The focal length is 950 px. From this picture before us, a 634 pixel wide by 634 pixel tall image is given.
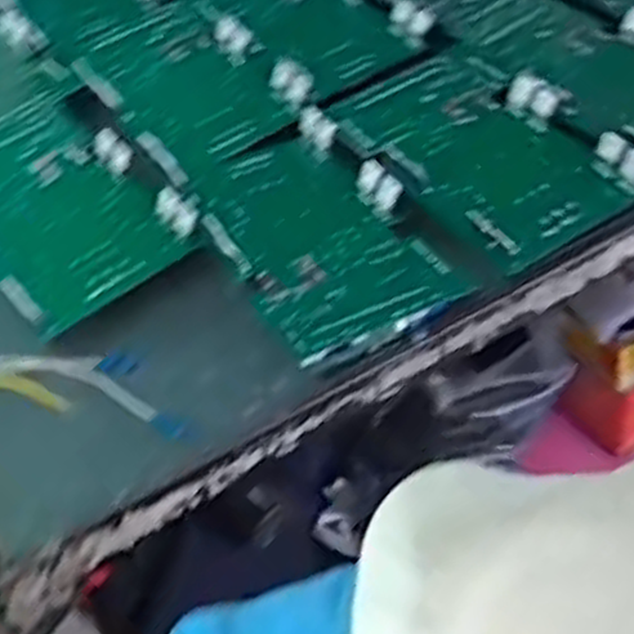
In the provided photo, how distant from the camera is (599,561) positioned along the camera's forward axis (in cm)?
23.8

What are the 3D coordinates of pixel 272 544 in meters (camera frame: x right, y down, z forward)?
(-0.042, 0.212, 0.911)

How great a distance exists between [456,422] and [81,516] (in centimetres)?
45.1

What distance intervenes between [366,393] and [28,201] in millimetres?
308

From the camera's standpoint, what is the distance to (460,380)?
902 mm

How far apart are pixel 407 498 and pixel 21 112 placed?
2.061 feet

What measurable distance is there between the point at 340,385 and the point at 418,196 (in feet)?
0.51

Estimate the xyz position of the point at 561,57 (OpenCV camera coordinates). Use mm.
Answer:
(216, -230, 818)

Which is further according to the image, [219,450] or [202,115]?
[202,115]

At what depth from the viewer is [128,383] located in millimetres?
629

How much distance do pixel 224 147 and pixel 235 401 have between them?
22.4 centimetres

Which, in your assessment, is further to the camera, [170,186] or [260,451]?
[170,186]

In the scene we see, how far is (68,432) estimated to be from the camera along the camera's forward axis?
60.1 cm

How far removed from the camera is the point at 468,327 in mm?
640

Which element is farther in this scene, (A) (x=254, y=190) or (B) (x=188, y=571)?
(B) (x=188, y=571)

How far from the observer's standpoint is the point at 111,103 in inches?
31.31

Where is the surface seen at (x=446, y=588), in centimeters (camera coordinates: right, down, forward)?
(3.7, 7.7, 27.8)

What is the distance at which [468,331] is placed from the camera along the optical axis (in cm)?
64.1

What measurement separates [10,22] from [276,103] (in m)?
0.29

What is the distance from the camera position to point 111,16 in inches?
36.16

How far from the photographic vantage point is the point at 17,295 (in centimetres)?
64.1

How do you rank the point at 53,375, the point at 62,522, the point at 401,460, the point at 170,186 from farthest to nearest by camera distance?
the point at 401,460
the point at 170,186
the point at 53,375
the point at 62,522

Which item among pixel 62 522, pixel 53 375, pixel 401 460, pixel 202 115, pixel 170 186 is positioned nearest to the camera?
pixel 62 522
